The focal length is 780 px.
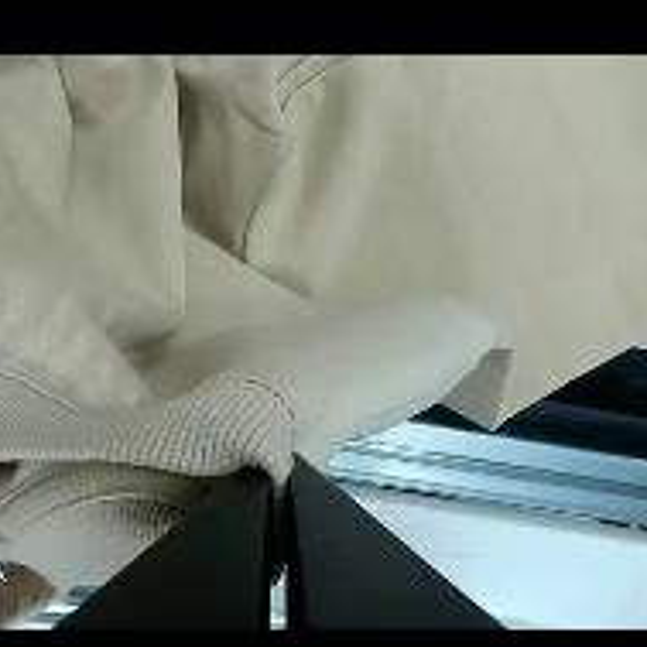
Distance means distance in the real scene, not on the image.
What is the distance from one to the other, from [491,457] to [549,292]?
92mm

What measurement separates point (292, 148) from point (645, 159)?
0.557 ft

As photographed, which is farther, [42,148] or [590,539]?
[590,539]

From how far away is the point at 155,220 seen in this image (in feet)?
1.053

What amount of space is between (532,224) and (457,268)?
4.2 centimetres

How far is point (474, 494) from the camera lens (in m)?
0.423

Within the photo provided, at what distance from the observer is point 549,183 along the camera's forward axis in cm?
38.8

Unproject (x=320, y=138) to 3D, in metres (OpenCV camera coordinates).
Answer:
(-0.002, -0.083, 0.362)

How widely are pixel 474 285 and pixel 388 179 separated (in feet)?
0.218

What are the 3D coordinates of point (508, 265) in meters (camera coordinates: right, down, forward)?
(0.089, -0.028, 0.390)

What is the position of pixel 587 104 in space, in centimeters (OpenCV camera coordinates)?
(12.1, -10.1, 38.2)

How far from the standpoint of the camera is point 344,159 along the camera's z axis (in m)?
0.364

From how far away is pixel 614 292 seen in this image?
0.403 m

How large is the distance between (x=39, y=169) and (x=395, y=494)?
0.240 m

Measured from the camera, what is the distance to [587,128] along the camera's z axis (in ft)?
1.265

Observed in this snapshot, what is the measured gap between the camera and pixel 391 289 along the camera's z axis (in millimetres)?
377

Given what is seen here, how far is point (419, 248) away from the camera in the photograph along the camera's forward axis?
380mm

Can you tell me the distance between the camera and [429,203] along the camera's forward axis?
1.243 ft

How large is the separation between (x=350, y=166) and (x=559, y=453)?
190mm
